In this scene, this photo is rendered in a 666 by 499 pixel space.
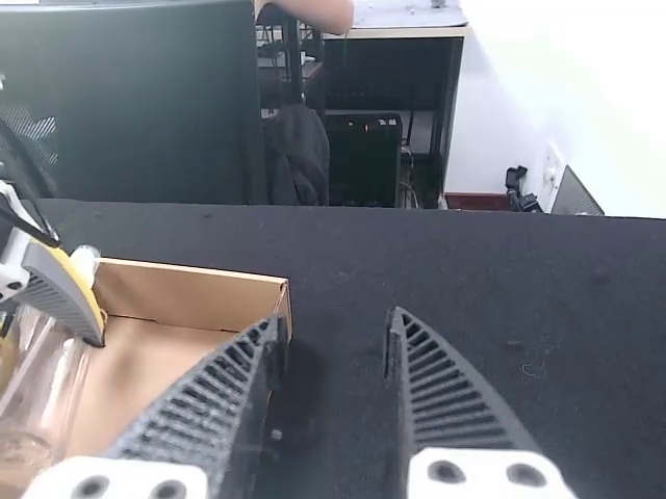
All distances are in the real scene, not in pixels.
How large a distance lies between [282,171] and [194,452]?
72.0 cm

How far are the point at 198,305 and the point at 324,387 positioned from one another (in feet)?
0.328

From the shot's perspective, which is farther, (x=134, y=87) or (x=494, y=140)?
(x=494, y=140)

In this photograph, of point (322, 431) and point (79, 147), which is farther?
point (79, 147)

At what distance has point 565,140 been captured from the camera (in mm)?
1125

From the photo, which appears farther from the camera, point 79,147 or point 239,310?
point 79,147

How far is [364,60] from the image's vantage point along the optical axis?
4.937ft

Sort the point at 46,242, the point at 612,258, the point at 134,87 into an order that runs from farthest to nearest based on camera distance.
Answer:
the point at 134,87
the point at 612,258
the point at 46,242

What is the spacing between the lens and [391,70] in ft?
4.993

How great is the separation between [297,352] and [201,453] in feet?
0.705

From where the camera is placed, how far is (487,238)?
1.262 feet

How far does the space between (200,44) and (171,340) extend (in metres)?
0.389

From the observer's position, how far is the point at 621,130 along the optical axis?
865 millimetres

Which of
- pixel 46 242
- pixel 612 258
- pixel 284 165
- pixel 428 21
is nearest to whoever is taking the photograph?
pixel 46 242

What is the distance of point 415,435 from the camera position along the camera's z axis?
91 millimetres

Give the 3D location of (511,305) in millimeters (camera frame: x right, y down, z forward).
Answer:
(117, 38, 324)

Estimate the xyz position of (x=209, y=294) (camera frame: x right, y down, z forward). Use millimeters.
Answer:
(-84, 29, 301)

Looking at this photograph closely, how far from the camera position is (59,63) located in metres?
0.534

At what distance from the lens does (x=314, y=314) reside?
32.4cm

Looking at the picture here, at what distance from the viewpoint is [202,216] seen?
0.428 m

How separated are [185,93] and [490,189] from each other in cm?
133.0

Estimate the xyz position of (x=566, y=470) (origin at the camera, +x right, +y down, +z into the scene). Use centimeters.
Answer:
(11.1, 10.9, 23.2)

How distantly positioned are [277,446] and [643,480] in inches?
7.15
